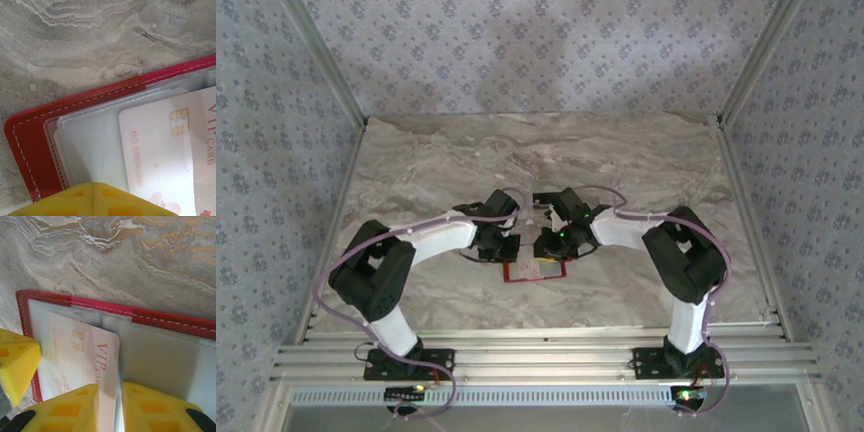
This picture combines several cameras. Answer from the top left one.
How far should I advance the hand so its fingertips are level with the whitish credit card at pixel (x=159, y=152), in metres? 0.012 metres.
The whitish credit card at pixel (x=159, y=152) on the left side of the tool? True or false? False.
